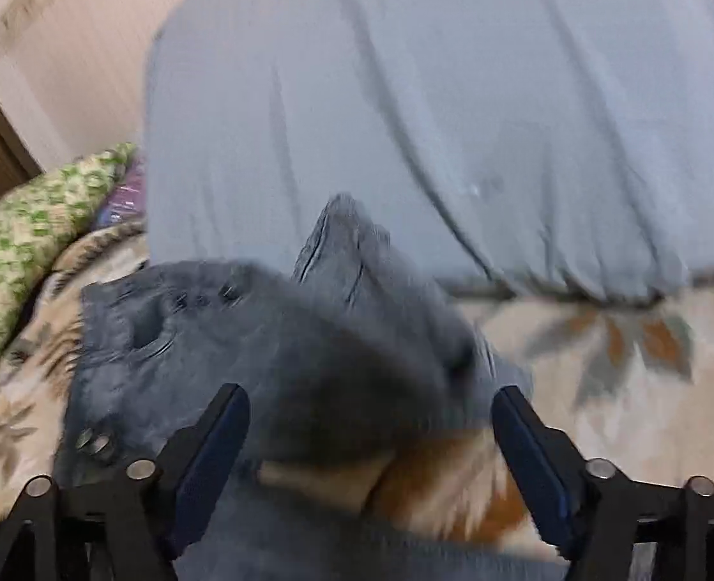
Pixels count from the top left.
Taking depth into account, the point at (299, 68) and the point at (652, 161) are 0.30m apart.
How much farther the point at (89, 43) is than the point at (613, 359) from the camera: 0.30m.
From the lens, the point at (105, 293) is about 0.38m away.
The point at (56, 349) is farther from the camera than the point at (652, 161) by 0.23m.
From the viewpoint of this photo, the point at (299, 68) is 0.29m away.
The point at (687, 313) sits 0.27m from the camera.
